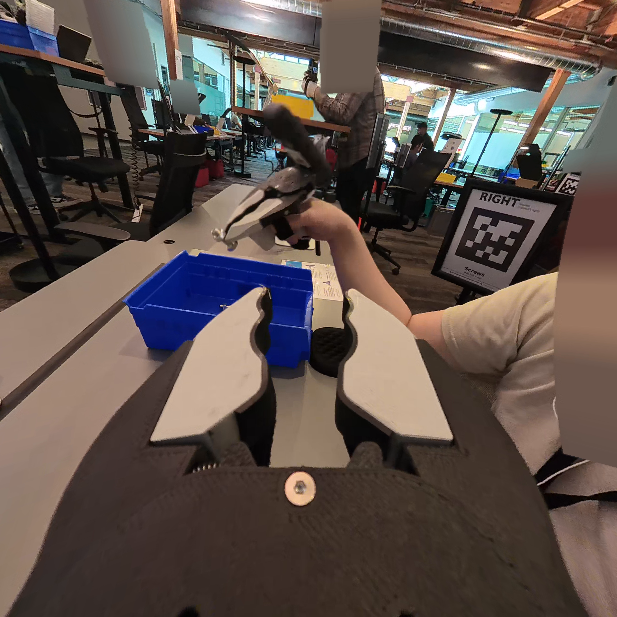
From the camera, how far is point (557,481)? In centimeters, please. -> 29.4 centimeters.
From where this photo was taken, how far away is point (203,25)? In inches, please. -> 191.5 inches.
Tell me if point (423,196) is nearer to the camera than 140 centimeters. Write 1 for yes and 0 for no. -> 0
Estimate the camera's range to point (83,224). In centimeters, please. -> 100.5 centimeters.
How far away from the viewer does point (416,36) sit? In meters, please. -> 4.448 meters.
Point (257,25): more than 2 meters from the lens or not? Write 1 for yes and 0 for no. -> 1
